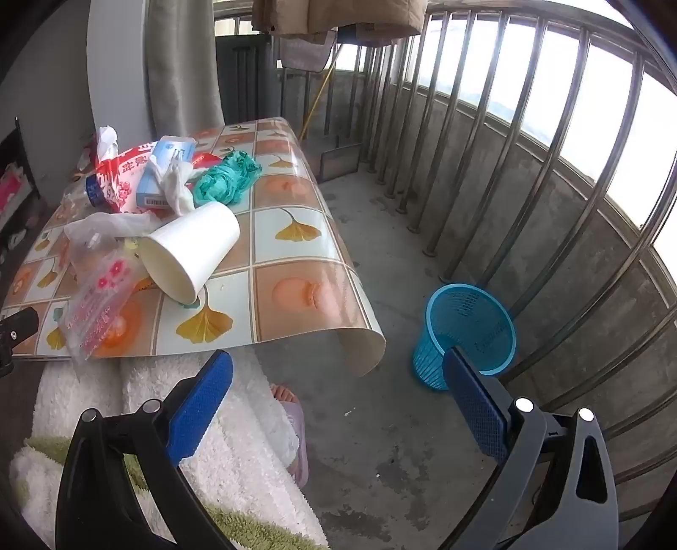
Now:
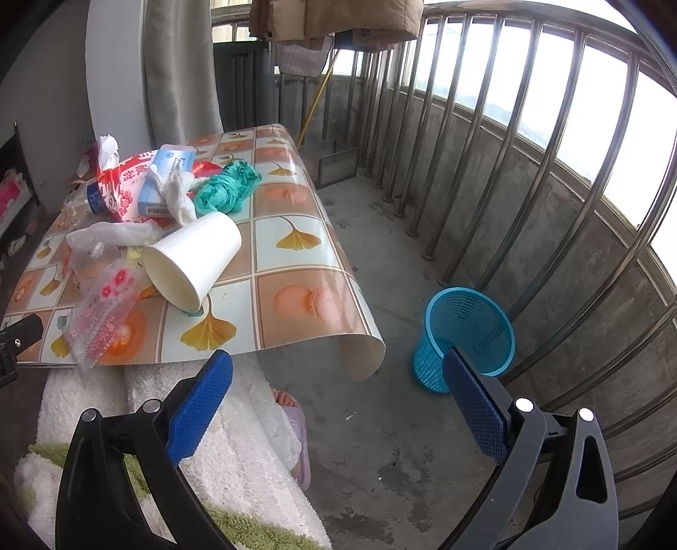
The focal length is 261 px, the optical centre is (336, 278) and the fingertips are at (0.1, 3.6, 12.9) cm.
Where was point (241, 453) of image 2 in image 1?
[237, 449]
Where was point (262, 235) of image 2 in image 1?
[262, 227]
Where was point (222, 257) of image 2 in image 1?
[220, 248]
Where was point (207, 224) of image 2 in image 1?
[205, 214]
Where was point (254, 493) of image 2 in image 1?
[250, 490]
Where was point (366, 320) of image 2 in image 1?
[367, 314]
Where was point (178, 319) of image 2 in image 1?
[174, 311]
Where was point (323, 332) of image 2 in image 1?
[322, 325]
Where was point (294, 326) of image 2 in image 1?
[293, 319]
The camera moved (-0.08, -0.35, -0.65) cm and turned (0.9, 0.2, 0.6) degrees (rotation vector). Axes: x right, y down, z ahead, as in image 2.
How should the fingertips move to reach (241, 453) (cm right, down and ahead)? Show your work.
Same point in image 1: (237, 449)
Lens distortion: too large to triangulate
Depth by eye ≈ 18.2 cm
Right of the camera ≈ -8.4 cm
Down from the camera ≈ 15.6 cm
Offset = (right, down, depth) - fingertips = (-8.4, 15.6, 18.2) - (0.1, 3.6, 12.9) = (-8.5, 12.0, 5.3) cm
Would closing now pinch that exact spot? no
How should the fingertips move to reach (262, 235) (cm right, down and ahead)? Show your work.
Same point in image 1: (262, 227)
Lens distortion: small
With the camera's turn undone = (262, 227) rotated by (-0.9, -0.2, -0.6) degrees = (261, 232)
Disparity in y = 232 - 235 = -3 px, too small to triangulate
Depth by eye ≈ 29.3 cm
Right of the camera ≈ -8.5 cm
Down from the camera ≈ -4.9 cm
Offset = (right, down, depth) - fingertips = (-8.5, -4.9, 29.3) - (0.1, 3.6, 12.9) = (-8.6, -8.5, 16.4) cm
Would closing now pinch that exact spot? no
